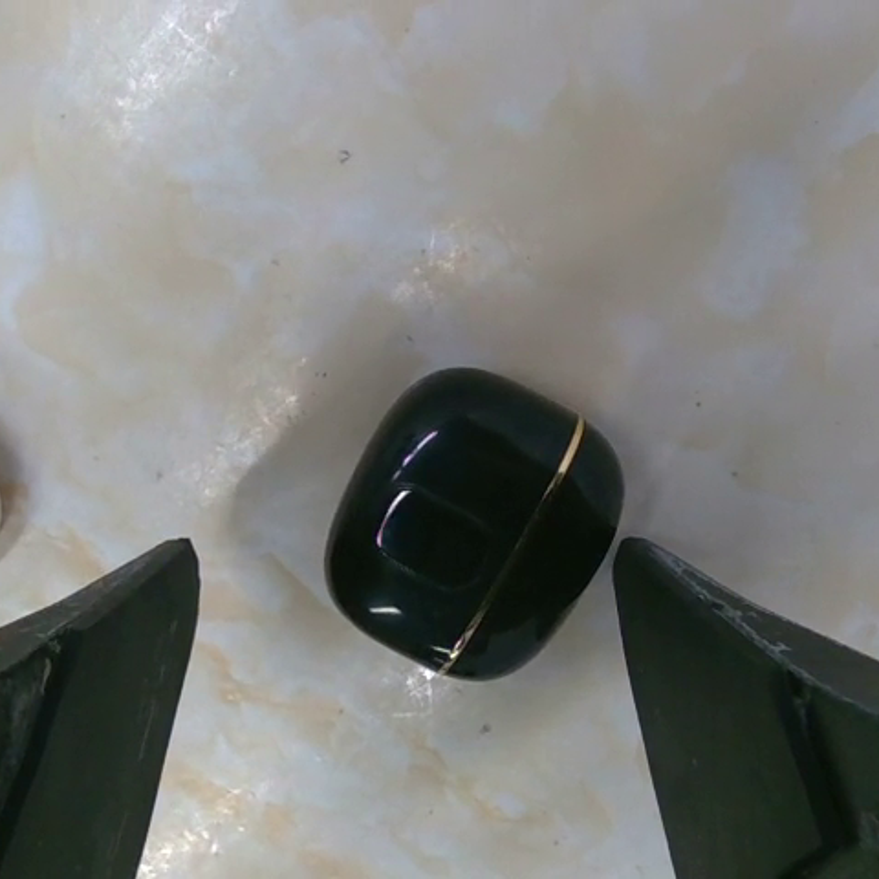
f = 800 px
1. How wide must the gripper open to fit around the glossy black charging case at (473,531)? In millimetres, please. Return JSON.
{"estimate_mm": 43}
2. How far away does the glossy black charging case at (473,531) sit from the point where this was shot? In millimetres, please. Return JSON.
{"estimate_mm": 130}
